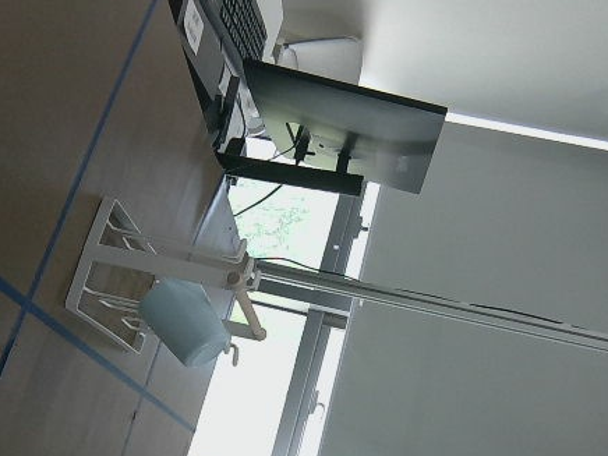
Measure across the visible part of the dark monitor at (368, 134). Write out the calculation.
Real span: about 31.1 cm
Endpoints: (256, 106), (432, 150)
Span in the image = sqrt((432 - 256)^2 + (150 - 106)^2) = 181 px
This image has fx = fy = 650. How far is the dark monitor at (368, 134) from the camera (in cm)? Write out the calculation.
Distance = focal length * real span / span in the image = 650 * 31.1 / 181 = 111.7 cm
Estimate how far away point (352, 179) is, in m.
1.21
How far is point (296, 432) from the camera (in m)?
2.72
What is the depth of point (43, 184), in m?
0.59
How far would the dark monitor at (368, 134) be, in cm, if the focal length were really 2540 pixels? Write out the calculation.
Distance = focal length * real span / span in the image = 2540 * 31.1 / 181 = 436.4 cm
